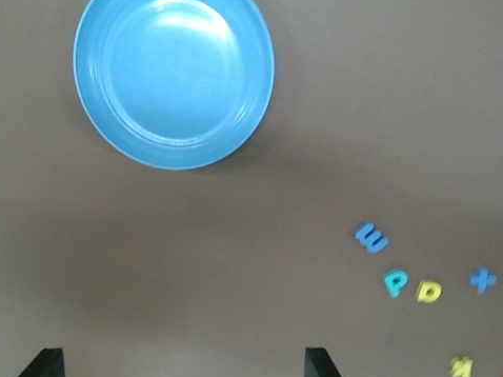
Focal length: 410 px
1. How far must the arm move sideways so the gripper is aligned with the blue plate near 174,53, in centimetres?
Should be 2.7 cm left.
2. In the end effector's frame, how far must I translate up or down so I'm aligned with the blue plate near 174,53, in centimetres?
Go 18.9 cm up.
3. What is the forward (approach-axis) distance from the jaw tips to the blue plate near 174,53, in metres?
The blue plate near 174,53 is 0.258 m ahead.
